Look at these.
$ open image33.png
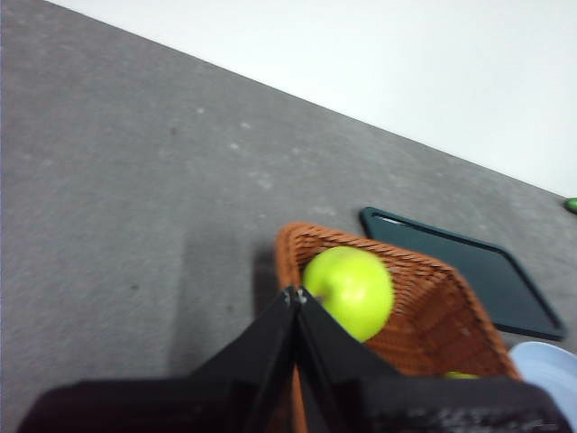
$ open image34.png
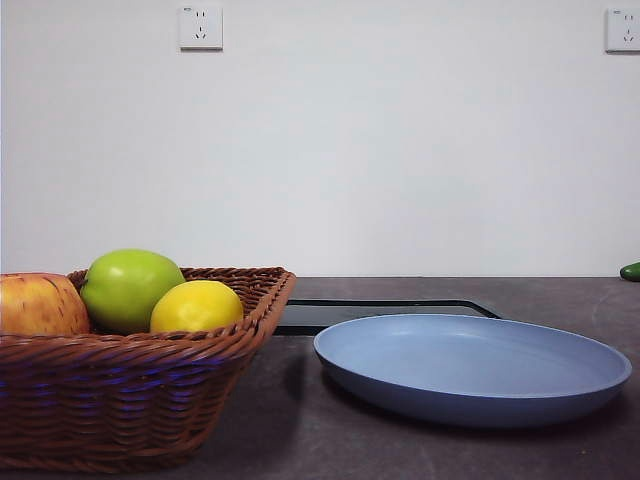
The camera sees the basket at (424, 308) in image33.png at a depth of 39.0 cm.
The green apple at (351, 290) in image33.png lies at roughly 28.0 cm from the camera.
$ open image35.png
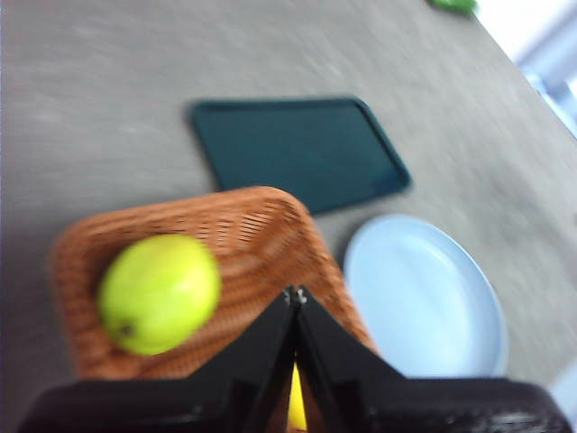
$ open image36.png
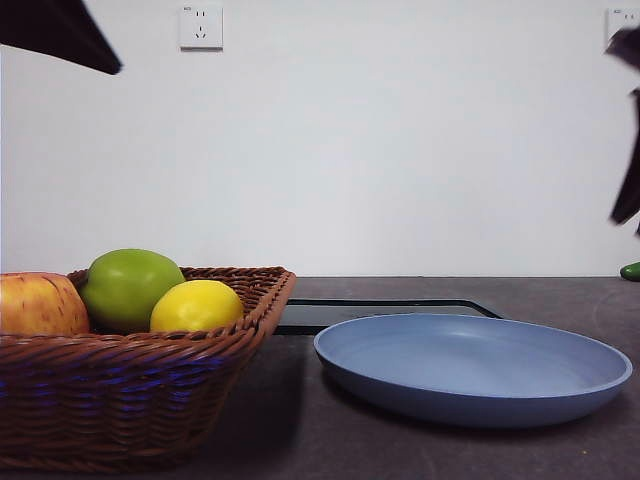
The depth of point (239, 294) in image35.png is 35.3 cm.
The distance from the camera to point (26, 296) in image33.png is 26.4 cm.
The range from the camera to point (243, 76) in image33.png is 73.8 cm.
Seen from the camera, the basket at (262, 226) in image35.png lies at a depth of 36.7 cm.
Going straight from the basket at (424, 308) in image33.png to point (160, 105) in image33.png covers 39.8 cm.
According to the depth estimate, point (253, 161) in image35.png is 44.7 cm from the camera.
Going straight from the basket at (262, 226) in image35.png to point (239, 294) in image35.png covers 6.3 cm.
